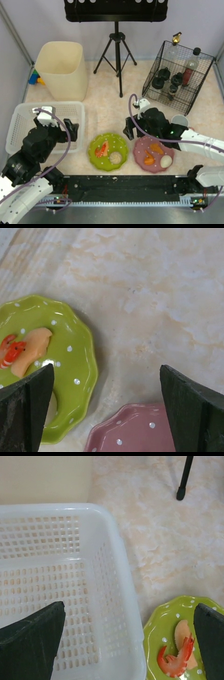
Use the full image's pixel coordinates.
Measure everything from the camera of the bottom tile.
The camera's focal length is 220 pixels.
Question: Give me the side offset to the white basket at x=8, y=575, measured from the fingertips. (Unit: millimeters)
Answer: left: 196

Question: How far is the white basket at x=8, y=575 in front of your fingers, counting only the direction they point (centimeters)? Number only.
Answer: 16.0

